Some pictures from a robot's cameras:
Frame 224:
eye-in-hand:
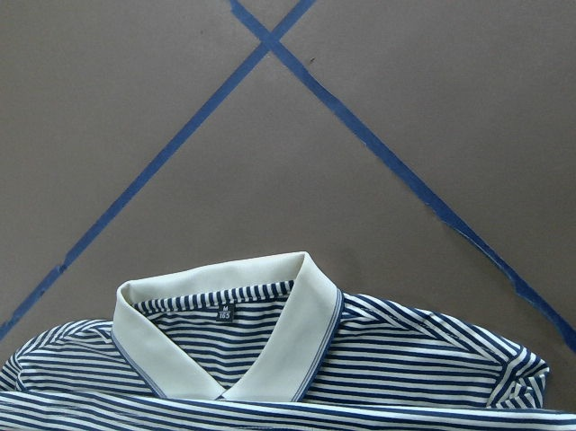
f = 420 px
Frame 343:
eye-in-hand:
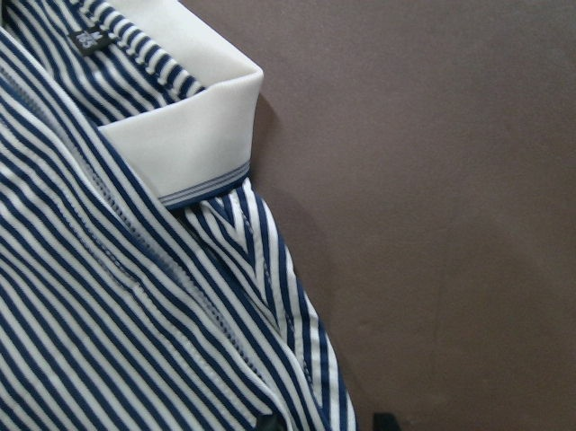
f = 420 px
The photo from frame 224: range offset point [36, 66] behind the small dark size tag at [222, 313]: 8.0 cm
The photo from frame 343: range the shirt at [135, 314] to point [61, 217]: 5.0 cm
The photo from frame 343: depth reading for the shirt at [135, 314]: 16.2 cm
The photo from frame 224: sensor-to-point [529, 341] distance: 26.9 cm
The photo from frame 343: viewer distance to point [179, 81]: 16.6 cm
